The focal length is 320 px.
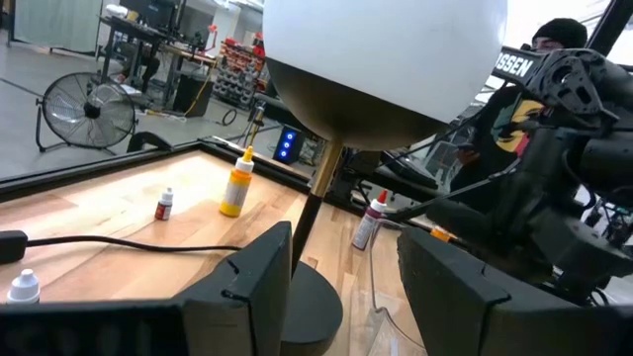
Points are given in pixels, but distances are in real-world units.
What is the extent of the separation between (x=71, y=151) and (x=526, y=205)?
8.708ft

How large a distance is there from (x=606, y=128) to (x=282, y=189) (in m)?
0.610

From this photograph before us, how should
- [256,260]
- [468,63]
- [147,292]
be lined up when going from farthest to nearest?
[147,292], [468,63], [256,260]

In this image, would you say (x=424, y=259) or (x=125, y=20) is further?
(x=125, y=20)

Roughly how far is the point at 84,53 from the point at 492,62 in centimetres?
527.7

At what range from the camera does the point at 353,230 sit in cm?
70.1

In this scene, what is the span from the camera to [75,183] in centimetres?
49.0

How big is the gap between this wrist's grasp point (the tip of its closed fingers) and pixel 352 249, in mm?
516

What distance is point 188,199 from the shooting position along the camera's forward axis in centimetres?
57.2

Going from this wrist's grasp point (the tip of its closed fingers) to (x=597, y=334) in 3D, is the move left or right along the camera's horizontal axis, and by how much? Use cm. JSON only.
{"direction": "right", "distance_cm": 2.5}

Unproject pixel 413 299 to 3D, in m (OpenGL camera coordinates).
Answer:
(0.028, -0.035, -0.093)

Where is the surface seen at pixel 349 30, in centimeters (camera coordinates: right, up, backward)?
(2.2, 11.1, -23.5)

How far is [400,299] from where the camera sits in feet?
1.667

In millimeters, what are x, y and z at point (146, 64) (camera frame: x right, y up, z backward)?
(-1959, 1318, -3609)

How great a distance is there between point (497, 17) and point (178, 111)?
4.236m

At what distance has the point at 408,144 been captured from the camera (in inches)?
11.02

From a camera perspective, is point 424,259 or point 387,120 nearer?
point 424,259

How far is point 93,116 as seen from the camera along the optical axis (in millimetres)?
2087

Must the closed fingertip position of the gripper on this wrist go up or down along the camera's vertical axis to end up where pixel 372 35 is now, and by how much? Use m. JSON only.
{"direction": "up", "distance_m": 0.125}

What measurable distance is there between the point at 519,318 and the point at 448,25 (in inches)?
9.13

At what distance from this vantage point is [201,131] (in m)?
3.486

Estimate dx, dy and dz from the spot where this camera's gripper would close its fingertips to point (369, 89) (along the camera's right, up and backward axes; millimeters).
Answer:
(27, 87, -130)

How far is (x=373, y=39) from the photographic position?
0.233 m

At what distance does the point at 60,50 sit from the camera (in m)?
4.003

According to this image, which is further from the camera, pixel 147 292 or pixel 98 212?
pixel 98 212

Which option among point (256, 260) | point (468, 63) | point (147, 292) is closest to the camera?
point (256, 260)

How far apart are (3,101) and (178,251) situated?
10.304 feet
